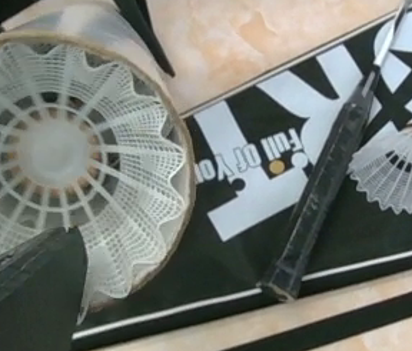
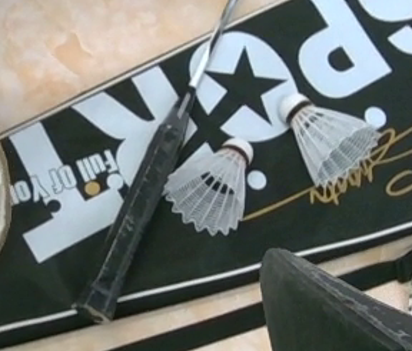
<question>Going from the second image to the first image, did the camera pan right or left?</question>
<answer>left</answer>
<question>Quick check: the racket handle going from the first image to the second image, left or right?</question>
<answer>left</answer>
